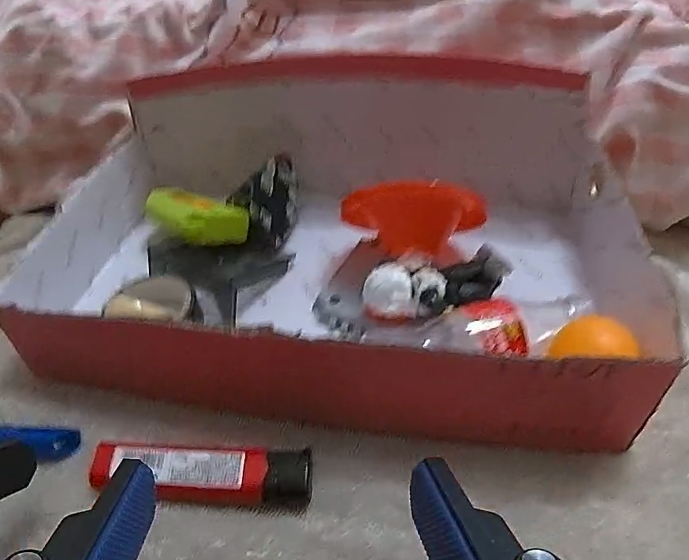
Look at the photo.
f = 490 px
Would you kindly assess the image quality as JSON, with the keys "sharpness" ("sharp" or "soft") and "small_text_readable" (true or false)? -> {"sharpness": "soft", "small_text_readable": false}
What is the direct line distance between the surface at x=343, y=69 and the orange ball at x=594, y=337? Measure in millimetres. -> Looks like 187 millimetres.
Let me know the depth of the surface at x=343, y=69. Measure in millimetres. -> It's about 251 millimetres away.
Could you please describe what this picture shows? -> An open box with a red outside and a white inside holds assorted small items, including a bright green object, an orange-red funnel-shaped piece and an orange ball, while a red tube with a black end lies on the pale surface in front, near the gripper's fingers.
Between the surface at x=240, y=251 and the surface at x=159, y=386, what's the distance? Measure in millimetres. -> I get 93 millimetres.
When you look at this photo, can you tell me which of the two, the surface at x=18, y=443 or the surface at x=159, y=386, is positioned farther away from the camera that took it? -> The surface at x=159, y=386 is further.
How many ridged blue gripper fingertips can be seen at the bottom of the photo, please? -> Two fingertips
